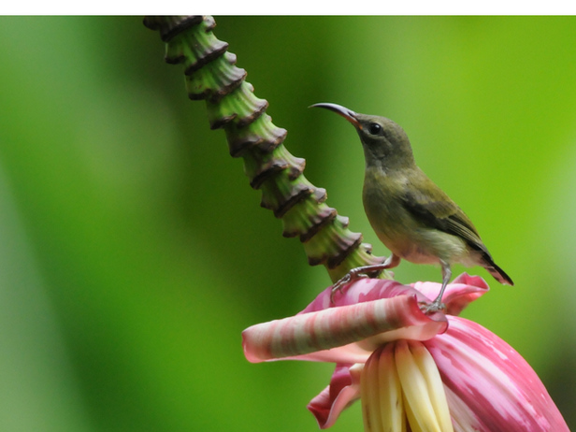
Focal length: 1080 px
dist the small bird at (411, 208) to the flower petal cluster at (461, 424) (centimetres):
9.2
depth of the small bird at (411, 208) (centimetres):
44.4
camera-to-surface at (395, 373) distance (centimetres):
43.0
